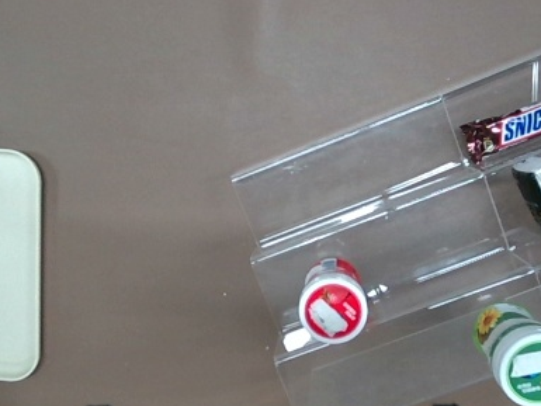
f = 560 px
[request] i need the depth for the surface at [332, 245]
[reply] Roughly 56.9 cm
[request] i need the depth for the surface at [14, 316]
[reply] Roughly 63.4 cm
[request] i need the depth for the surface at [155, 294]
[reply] Roughly 61.0 cm
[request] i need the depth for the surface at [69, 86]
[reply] Roughly 59.7 cm
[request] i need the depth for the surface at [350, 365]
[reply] Roughly 54.4 cm
